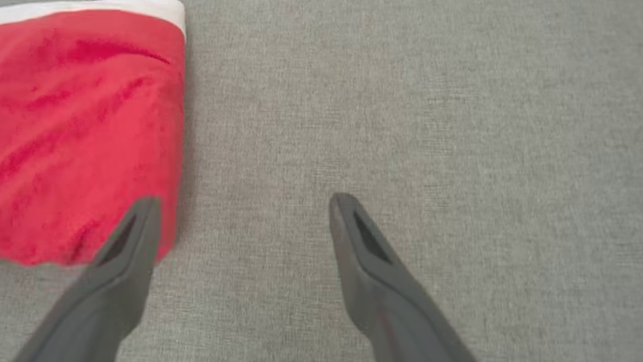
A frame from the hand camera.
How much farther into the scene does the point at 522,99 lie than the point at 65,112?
41 millimeters

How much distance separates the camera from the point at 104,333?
68 millimeters

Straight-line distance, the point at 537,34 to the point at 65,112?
243 millimeters

